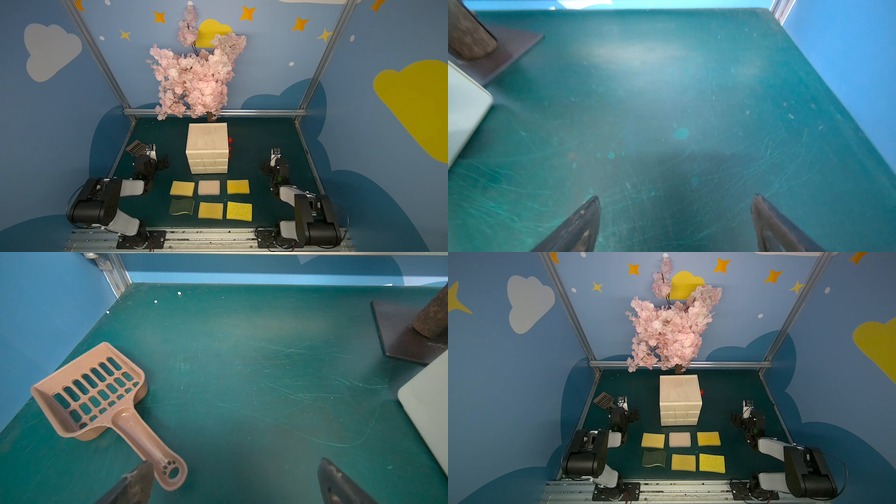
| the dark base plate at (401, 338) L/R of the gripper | Right. |
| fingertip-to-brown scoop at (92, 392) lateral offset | Left by 7 inches. |
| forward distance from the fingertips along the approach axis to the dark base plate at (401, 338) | 7 inches. |
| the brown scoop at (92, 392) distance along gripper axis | 4 inches. |
